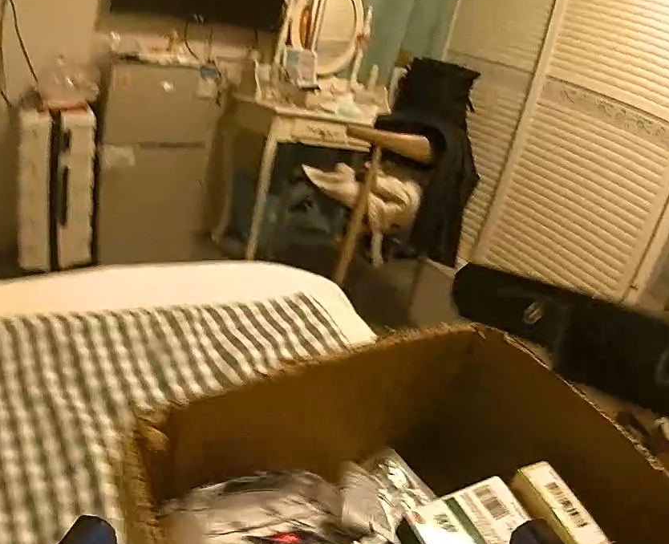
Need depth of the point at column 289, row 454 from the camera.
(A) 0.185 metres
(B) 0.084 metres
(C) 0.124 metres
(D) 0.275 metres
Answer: (D)
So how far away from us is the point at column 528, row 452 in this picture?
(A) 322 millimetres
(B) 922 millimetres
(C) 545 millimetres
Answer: (A)
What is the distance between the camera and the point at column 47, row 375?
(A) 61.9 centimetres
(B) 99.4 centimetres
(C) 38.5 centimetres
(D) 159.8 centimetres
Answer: (C)
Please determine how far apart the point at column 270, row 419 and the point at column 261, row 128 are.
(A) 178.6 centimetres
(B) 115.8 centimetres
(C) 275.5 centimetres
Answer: (A)
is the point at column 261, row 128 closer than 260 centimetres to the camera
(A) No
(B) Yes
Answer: (B)
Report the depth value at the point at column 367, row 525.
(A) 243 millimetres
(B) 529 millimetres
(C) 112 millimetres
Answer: (A)
